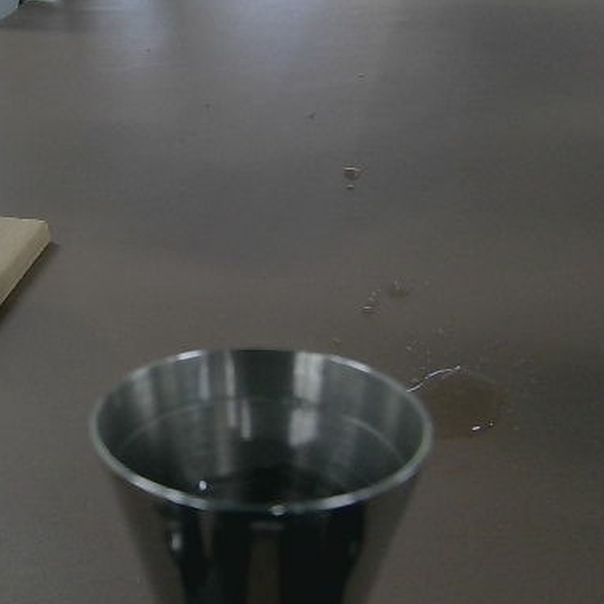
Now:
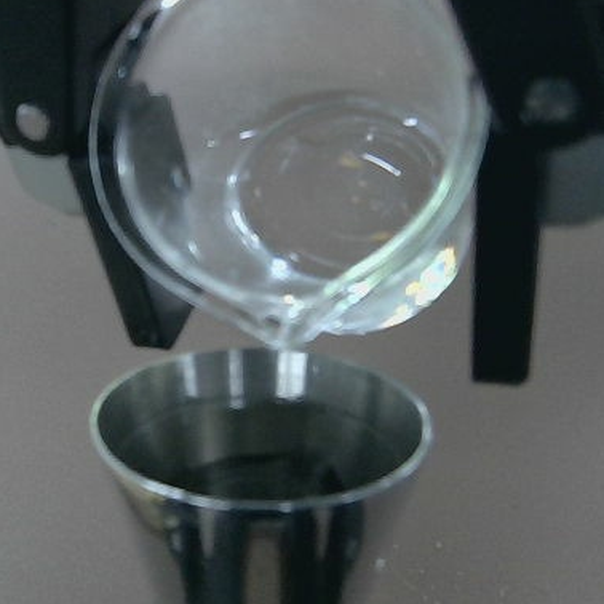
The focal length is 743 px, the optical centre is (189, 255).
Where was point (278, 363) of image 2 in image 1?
moved
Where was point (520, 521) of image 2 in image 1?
[512, 329]
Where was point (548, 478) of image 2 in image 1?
[545, 308]
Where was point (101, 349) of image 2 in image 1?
[215, 205]
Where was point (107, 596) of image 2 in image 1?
[189, 330]
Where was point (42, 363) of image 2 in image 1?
[169, 209]
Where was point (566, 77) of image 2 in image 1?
moved
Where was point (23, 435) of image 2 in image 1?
[148, 245]
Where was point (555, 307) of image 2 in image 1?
[590, 214]
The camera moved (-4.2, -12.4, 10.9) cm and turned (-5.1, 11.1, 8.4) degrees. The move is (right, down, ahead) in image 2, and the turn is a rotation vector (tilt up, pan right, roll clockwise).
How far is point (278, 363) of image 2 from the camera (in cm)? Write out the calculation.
Match in image 1: it moved, so can't triangulate
Depth by eye ≈ 12.0 cm
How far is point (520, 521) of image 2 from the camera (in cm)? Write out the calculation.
Match in image 1: (512, 329)
Lens distortion: small
Without the rotation = (512, 329) rotated by (5.1, -11.1, -8.4) degrees = (354, 225)
Parallax in y = 225 - 521 = -296 px
Pixels from centre = 225 - 255 = -30 px
Depth = (focal length * move down - pixels from centre * move ahead) / parallax = (743 * (-12.4) - (-30) * 10.9) / (-296) = (-9213.2 - (-327)) / (-296) = -8886.2 / (-296) = 30.0 cm
